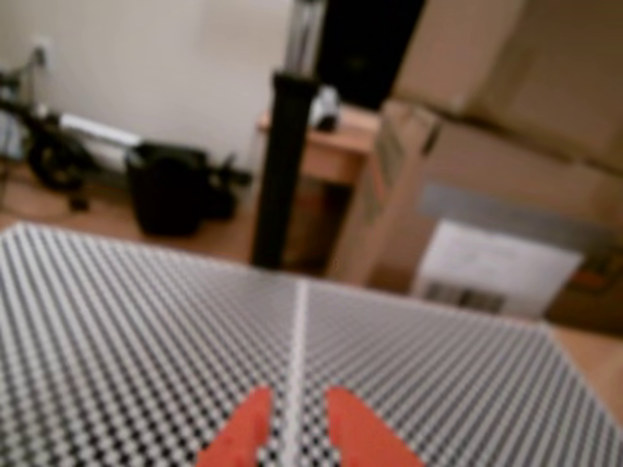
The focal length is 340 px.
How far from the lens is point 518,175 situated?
1.442ft

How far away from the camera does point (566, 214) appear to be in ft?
1.531

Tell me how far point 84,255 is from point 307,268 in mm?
980

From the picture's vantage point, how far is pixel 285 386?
0.740ft

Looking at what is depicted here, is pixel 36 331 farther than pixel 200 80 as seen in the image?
No

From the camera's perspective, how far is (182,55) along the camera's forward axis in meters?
1.240

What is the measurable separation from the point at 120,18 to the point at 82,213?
702 millimetres

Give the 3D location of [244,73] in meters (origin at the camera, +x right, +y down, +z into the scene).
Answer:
(-0.242, -0.615, 1.264)

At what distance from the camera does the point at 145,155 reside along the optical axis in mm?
1224

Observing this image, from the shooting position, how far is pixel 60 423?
0.177m

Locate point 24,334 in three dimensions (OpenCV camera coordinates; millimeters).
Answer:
(-179, 61, 211)

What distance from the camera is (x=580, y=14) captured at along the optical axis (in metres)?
0.362

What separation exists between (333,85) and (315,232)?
0.495 meters

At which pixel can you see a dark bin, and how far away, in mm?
[171,190], 1169 mm

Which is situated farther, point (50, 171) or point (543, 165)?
point (50, 171)

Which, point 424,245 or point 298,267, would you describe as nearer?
point 424,245

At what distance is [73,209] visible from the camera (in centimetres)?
121.9

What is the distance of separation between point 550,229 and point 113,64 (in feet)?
4.859

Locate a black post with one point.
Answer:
(282,165)
